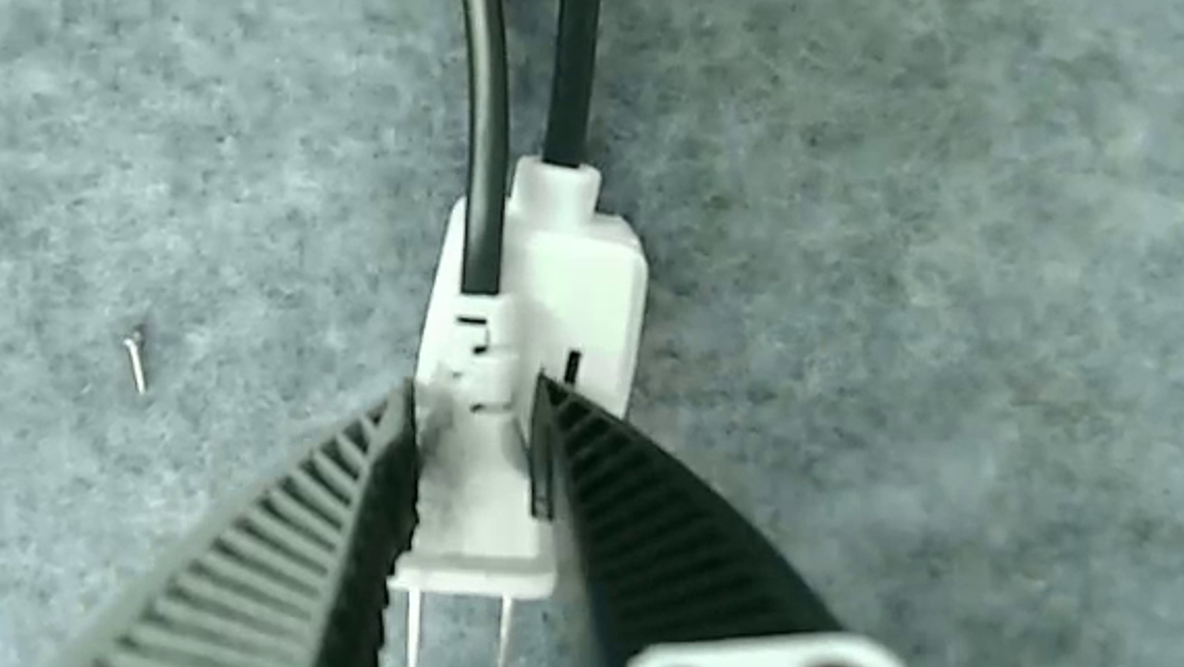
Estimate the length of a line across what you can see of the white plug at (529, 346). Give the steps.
Physical size ≈ 5.7 cm
Edge pixels: (485, 594), (561, 167)
Size in pixels = √((561 − 485)² + (594 − 167)²) = 434 px
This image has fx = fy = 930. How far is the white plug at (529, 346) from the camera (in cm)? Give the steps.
Depth = focal length × physical size ÷ size in pixels = 930 × 5.7 ÷ 434 = 12.2 cm
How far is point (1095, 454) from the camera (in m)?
0.16
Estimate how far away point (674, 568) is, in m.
0.09
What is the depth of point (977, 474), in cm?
15.9
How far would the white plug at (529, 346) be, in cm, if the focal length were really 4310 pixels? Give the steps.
Depth = focal length × physical size ÷ size in pixels = 4310 × 5.7 ÷ 434 = 56.6 cm
